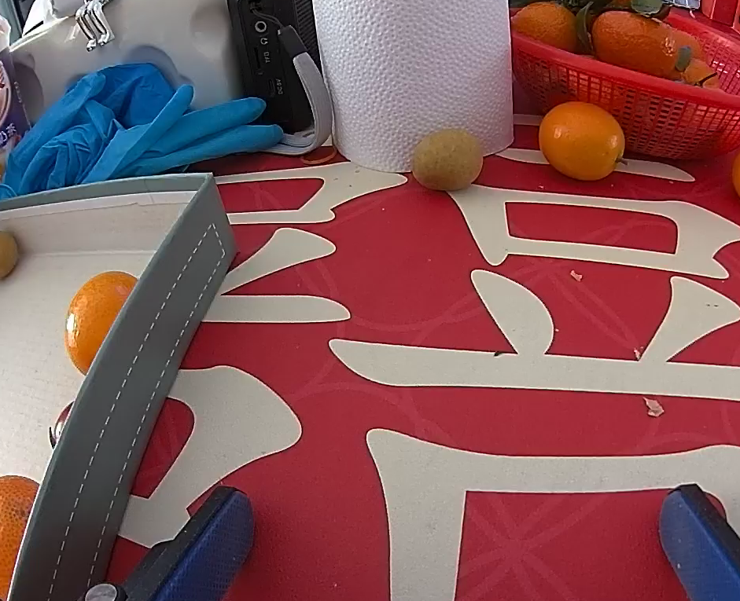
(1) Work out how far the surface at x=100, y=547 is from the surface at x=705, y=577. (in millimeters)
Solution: 151
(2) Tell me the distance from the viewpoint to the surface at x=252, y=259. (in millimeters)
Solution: 186
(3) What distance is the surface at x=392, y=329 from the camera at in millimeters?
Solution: 153
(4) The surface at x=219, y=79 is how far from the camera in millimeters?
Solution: 226
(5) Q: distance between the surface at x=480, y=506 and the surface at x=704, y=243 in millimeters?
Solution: 142
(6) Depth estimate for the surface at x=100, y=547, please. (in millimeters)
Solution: 108
